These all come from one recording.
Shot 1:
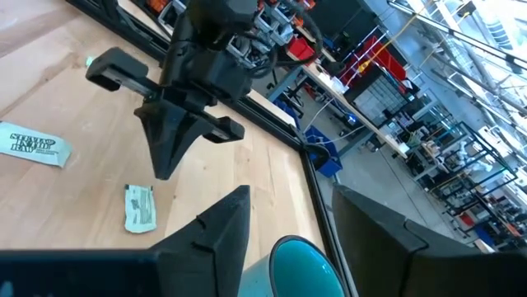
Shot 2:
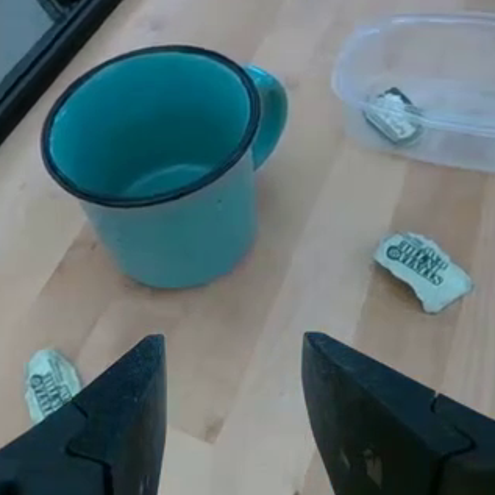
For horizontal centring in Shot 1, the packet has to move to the right.
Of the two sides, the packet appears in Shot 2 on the right.
